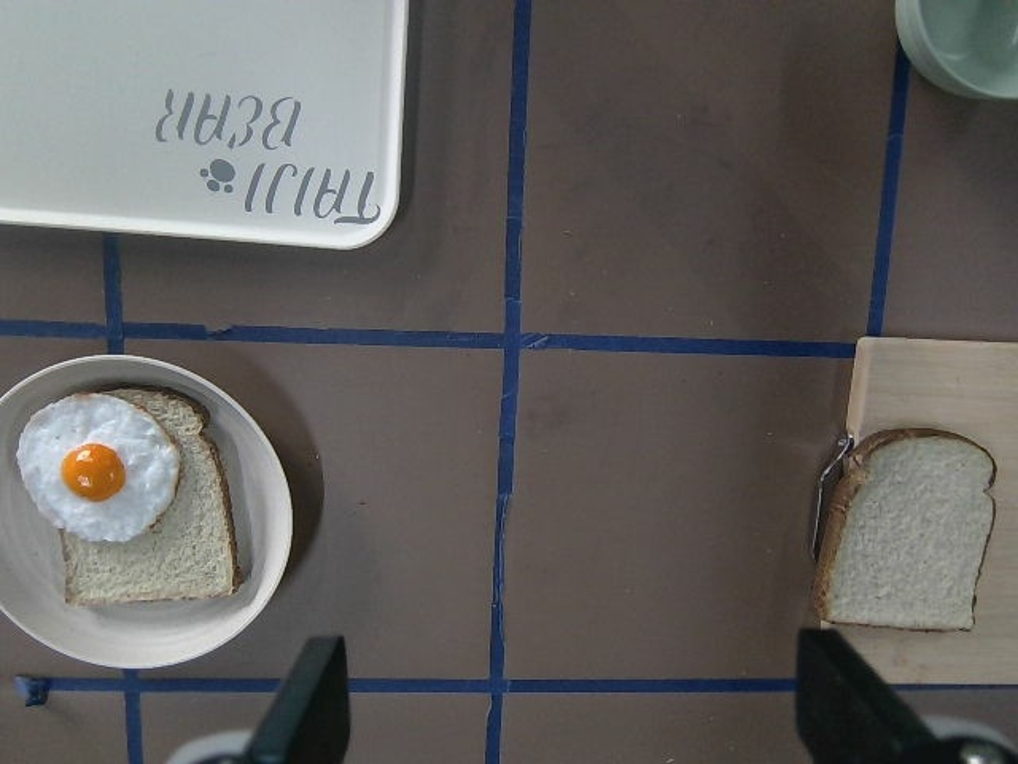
The plate at (139, 635) lies at roughly 47.2 cm from the camera.
The bread at (910, 518) lies at roughly 47.5 cm from the camera.
The fried egg has a depth from the camera of 43.1 cm.
The true width of the bread at (910, 518) is 10.8 cm.
A gripper closing on the fried egg needs an opening of about 9.1 cm.
